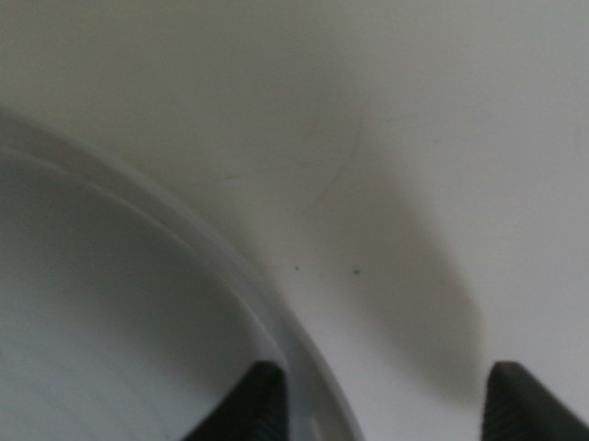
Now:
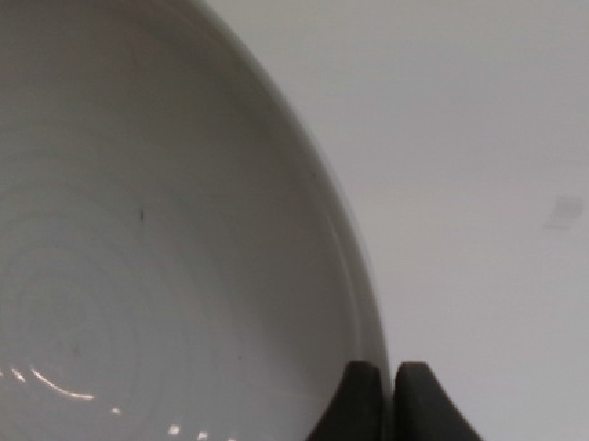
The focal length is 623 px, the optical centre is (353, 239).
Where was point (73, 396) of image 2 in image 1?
out of view
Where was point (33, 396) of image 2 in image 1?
out of view
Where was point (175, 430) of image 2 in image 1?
out of view
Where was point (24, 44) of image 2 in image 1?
out of view
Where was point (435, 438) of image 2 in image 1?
on the gripper
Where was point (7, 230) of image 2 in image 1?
out of view
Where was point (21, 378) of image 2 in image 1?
out of view
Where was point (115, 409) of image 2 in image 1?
out of view
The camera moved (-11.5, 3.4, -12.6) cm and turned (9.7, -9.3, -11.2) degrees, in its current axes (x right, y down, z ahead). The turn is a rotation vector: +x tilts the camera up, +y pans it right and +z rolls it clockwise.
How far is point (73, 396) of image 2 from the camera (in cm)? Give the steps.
Same point in image 1: out of view, so can't triangulate
Depth by eye ≈ 16.7 cm
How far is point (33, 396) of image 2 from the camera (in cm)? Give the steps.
Same point in image 1: out of view, so can't triangulate
Depth by eye ≈ 16.8 cm
